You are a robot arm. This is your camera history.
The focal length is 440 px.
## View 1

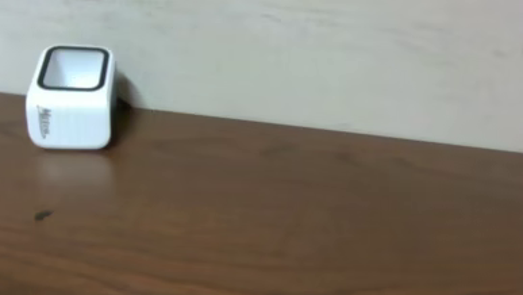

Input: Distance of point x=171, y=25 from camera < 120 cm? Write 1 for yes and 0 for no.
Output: 1
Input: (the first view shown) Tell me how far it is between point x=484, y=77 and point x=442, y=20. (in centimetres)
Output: 9.3
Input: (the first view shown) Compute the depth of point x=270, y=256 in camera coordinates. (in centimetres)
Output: 36.4
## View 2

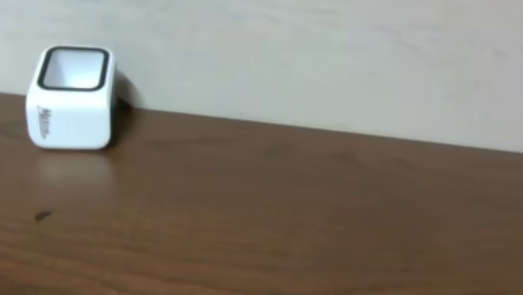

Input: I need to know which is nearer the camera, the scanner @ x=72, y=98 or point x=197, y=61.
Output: scanner @ x=72, y=98
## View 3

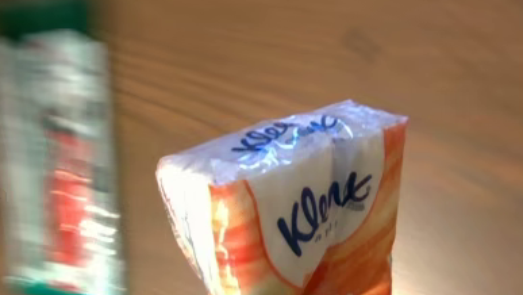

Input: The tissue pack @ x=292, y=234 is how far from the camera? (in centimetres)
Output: 7.4
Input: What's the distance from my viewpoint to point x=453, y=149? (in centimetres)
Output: 26.9
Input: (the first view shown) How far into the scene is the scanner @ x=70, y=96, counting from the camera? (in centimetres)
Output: 46.1
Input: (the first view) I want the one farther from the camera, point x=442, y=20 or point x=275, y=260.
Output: point x=442, y=20
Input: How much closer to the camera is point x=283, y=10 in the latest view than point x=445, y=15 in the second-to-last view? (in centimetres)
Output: 25.0
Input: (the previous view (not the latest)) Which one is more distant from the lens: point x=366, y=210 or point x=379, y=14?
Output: point x=379, y=14
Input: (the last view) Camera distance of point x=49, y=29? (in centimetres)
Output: 37.5
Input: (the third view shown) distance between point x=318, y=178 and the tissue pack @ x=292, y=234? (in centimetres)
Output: 1.1
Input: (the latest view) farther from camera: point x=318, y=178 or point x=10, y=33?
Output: point x=10, y=33
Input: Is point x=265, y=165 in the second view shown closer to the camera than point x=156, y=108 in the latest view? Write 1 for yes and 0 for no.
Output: 0
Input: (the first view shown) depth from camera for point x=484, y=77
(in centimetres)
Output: 55.5
